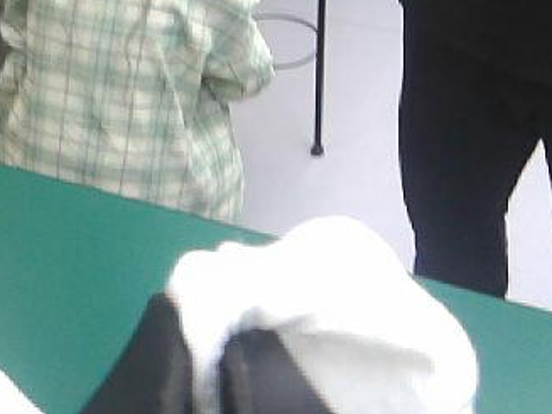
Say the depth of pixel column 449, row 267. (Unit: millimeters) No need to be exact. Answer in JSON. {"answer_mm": 1280}
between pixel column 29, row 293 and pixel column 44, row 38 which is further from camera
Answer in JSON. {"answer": "pixel column 44, row 38"}
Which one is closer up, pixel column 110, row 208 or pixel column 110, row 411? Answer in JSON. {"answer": "pixel column 110, row 411"}
